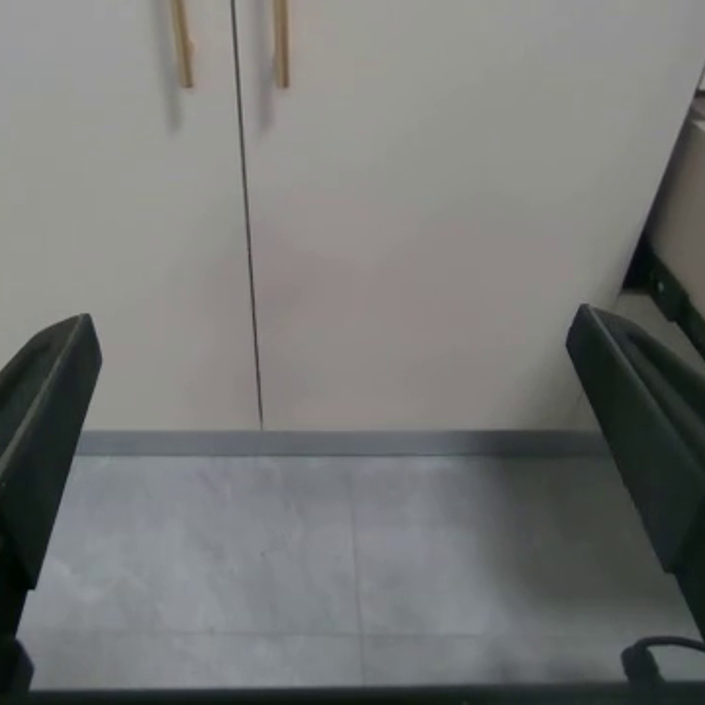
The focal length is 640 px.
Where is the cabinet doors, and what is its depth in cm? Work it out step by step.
Location: (253, 216)
Edges: (251, 215), (645, 215)
Apparent size = 645 - 251 = 394 px
Real size: about 40.0 cm
Distance = focal length * real size / apparent size = 640 * 40.0 / 394 = 65.0 cm
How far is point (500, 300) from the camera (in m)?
0.72
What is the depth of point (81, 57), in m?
0.55
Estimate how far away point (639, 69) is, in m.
0.55
